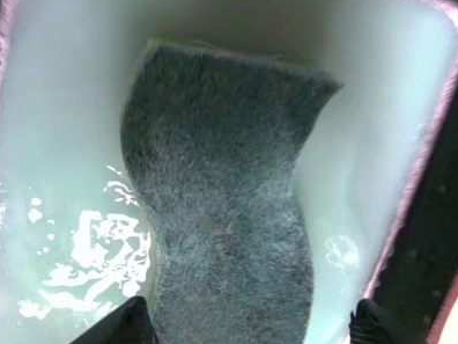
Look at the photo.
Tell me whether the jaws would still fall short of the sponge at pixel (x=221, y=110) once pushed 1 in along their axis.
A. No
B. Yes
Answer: B
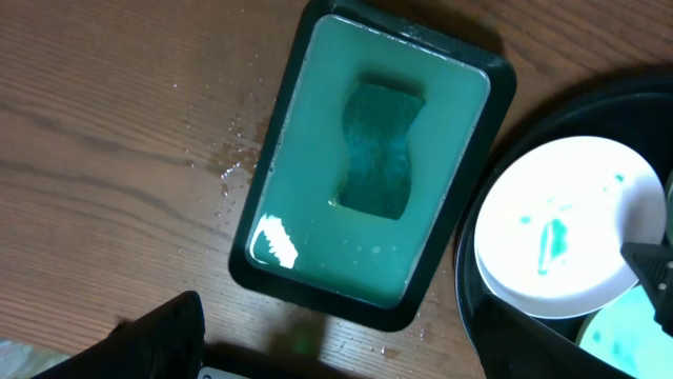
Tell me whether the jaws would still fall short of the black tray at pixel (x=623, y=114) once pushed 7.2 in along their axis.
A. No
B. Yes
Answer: B
